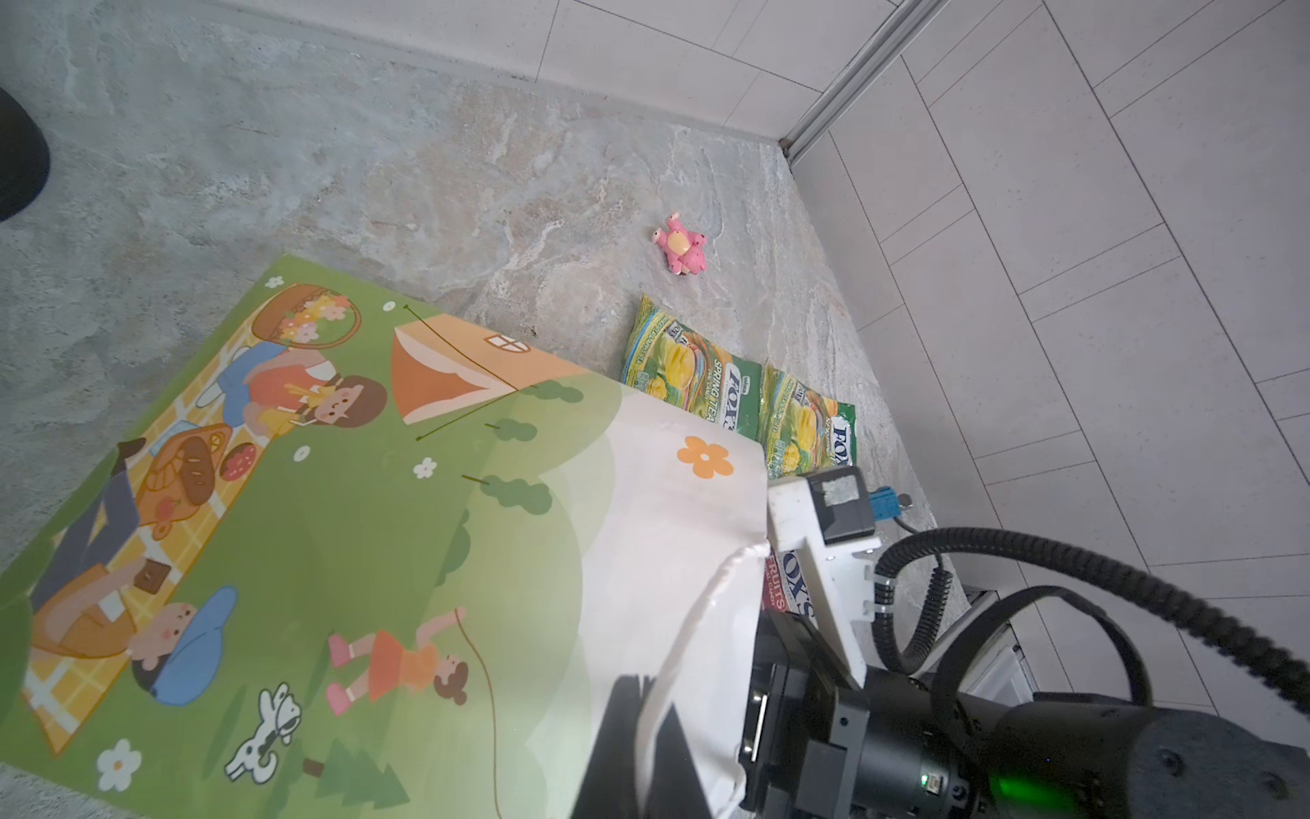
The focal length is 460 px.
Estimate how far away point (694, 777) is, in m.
0.07
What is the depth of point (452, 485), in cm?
21.3
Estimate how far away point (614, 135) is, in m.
0.54
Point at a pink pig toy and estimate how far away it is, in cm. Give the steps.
Pixel: (679, 243)
Edge pixels: (669, 232), (704, 269)
Size in pixels = √((704 − 669)² + (269 − 232)²) = 51 px
Actual size ≈ 5.4 cm
Distance = focal length × actual size ÷ size in pixels = 460 × 5.4 ÷ 51 = 48.7 cm
